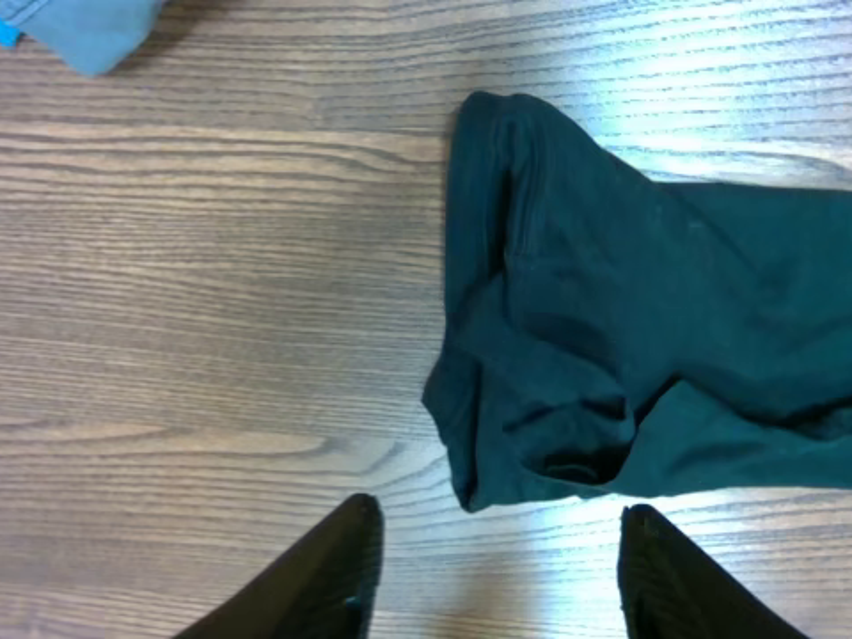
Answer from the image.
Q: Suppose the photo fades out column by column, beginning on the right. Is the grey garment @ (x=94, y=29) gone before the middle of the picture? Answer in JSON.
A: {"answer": "no"}
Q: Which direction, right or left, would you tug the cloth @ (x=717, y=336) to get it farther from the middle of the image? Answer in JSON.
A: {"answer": "right"}
